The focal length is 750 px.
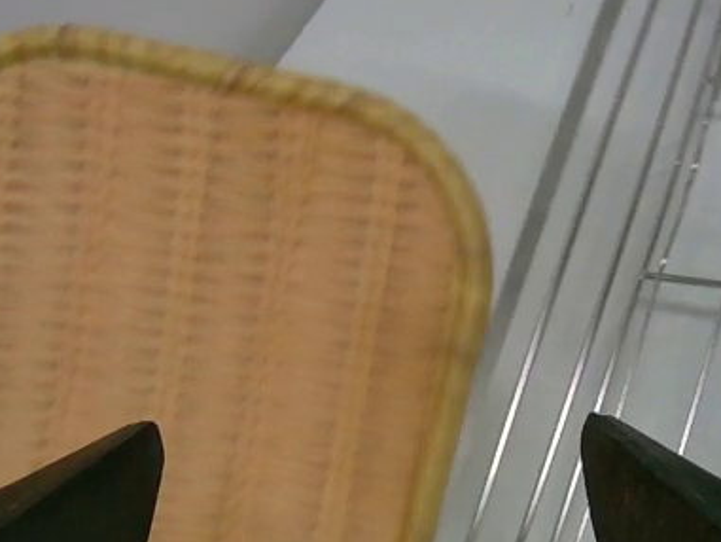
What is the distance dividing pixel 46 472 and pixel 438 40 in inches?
18.50

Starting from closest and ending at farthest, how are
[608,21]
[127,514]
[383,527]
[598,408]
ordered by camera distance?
[127,514]
[383,527]
[598,408]
[608,21]

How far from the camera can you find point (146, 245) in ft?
0.805

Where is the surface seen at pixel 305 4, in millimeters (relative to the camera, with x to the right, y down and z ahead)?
(-46, -226, 664)

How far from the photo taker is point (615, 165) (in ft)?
1.333

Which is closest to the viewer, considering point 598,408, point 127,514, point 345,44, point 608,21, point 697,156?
point 127,514

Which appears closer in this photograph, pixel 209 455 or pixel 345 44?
pixel 209 455

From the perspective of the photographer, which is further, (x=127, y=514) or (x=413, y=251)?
(x=413, y=251)

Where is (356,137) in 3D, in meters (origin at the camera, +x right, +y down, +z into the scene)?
(-0.001, -0.042, 0.243)

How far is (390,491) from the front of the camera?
229 mm

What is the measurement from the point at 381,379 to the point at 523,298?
0.605ft

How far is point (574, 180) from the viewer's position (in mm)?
417

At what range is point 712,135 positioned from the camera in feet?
1.252

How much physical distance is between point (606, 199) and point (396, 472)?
23.2 centimetres

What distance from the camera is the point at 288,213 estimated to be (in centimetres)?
24.5

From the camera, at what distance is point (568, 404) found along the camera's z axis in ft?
1.169

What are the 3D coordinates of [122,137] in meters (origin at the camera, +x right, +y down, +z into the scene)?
(-0.075, -0.042, 0.245)

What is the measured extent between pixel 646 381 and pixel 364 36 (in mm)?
355

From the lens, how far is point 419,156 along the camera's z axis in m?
0.236

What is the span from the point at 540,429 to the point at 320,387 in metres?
0.163

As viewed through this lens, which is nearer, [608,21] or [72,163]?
[72,163]

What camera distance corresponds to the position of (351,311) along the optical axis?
240 mm

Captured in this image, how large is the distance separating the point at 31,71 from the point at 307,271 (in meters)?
0.105
